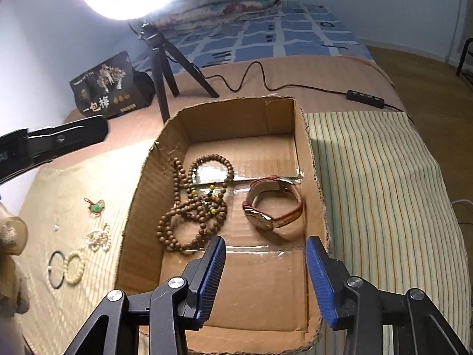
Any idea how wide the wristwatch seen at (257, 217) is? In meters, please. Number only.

0.059

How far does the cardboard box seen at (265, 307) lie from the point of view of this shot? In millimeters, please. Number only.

171

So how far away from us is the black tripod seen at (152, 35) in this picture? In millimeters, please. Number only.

249

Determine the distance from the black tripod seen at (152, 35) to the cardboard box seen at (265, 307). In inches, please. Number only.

15.9

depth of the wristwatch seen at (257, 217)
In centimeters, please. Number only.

20.4

